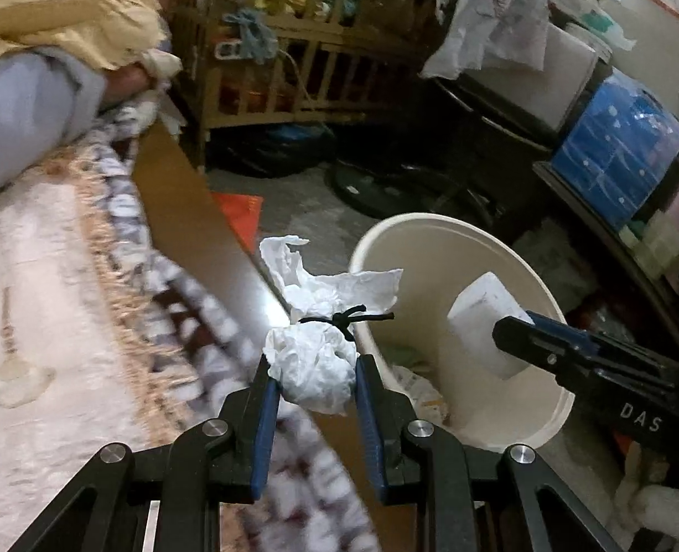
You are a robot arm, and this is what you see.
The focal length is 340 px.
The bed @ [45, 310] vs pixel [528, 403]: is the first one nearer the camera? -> yes
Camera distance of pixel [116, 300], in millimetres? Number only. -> 190
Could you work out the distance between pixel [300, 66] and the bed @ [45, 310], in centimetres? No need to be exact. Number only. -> 96
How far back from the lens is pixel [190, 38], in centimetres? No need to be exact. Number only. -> 77
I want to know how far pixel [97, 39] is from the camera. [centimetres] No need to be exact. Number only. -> 21
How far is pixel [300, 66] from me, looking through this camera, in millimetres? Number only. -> 869
